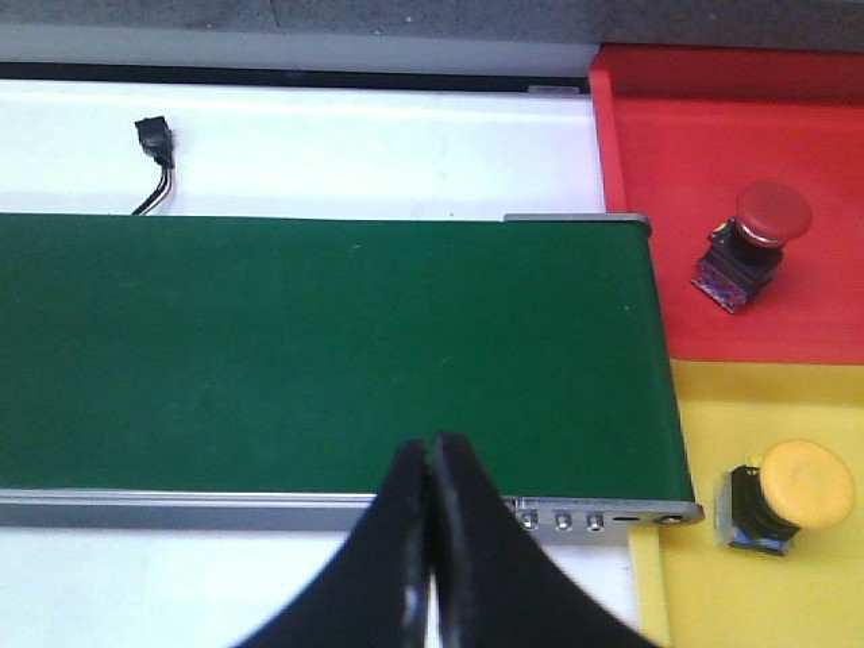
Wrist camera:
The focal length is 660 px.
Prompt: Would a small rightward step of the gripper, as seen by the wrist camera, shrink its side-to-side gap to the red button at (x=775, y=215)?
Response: Yes.

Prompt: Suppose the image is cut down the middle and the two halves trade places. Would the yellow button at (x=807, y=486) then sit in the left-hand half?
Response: Yes.

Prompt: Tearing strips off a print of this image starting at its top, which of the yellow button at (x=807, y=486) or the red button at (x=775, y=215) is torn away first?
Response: The red button.

